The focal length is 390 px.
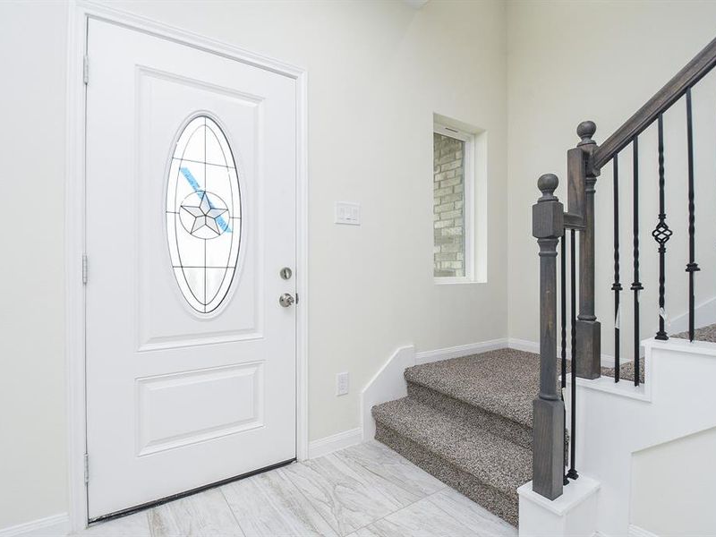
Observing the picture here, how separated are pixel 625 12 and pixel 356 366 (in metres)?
2.84

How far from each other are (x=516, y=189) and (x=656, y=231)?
1821 mm

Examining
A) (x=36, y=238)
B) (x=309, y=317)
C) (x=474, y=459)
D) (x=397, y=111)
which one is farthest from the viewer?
(x=397, y=111)

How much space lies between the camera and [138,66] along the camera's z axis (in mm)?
1653

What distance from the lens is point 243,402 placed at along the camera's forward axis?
1.91 metres

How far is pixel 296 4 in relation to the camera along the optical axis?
2.09m

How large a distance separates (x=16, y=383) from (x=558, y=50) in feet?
12.3

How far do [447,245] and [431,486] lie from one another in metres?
1.75

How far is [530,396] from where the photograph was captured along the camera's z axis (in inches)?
76.3

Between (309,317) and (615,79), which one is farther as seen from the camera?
(615,79)

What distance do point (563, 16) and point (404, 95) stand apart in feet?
4.69

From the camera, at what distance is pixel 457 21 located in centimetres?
290

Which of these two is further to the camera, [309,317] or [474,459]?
[309,317]

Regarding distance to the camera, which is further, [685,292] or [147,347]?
[685,292]

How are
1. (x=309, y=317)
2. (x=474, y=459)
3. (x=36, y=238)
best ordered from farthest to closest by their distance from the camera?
(x=309, y=317), (x=474, y=459), (x=36, y=238)

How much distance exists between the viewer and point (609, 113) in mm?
2652

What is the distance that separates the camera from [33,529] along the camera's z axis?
4.72ft

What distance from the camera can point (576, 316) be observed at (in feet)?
5.59

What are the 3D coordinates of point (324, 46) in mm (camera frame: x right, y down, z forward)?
(-194, -1264, 2203)

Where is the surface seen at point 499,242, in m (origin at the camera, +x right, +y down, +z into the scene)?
(1.14, -0.21, 3.18)

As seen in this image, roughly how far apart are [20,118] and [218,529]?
1.78 m

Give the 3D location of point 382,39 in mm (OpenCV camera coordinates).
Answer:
(152, -1444, 2451)

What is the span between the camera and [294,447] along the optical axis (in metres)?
2.07
